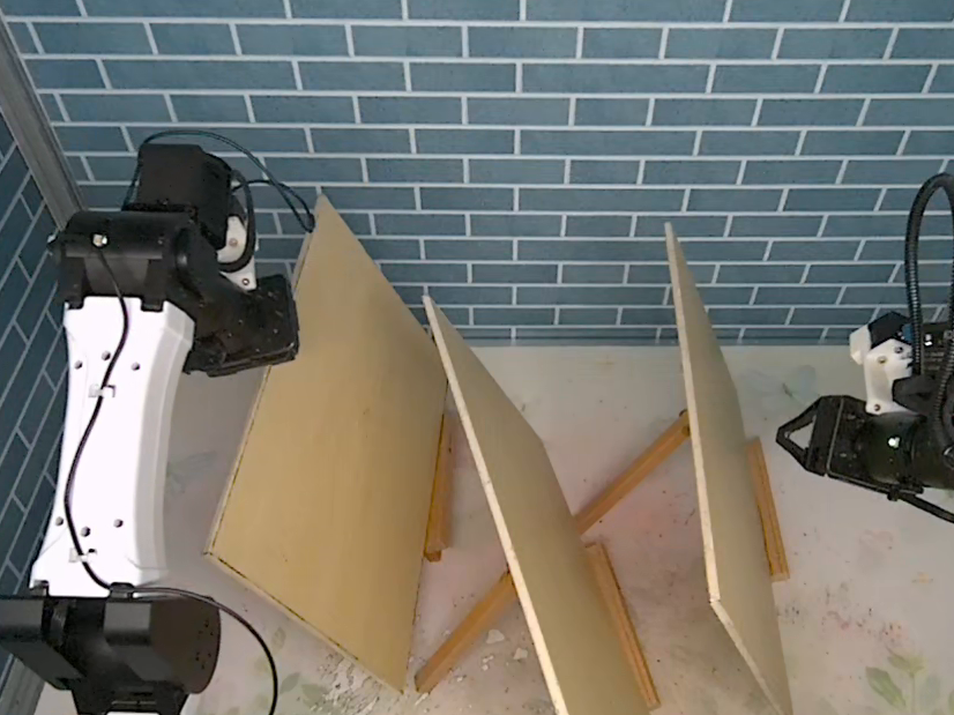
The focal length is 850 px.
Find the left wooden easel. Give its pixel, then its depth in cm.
(439, 526), 96.7 cm
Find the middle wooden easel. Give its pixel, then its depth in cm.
(444, 530), 96.3 cm
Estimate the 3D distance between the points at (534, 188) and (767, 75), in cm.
29.9
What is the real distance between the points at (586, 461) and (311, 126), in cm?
53.0
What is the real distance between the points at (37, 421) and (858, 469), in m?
0.914
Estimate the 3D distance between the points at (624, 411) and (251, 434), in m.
0.573
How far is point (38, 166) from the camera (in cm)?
100.6
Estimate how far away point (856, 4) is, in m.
0.898
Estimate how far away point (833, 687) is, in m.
0.913
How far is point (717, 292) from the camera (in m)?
1.195
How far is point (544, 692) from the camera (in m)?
0.578
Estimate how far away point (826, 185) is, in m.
1.069
